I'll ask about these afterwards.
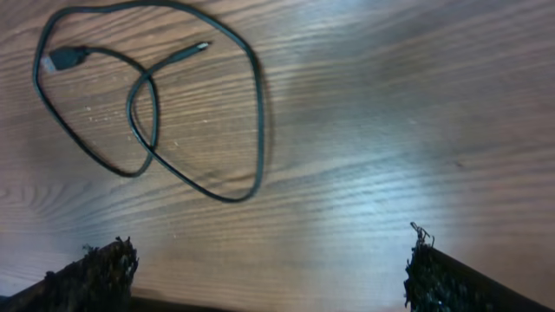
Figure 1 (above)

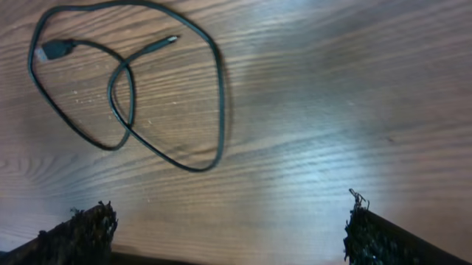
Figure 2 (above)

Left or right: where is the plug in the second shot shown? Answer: left
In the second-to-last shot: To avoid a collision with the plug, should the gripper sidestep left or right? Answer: right
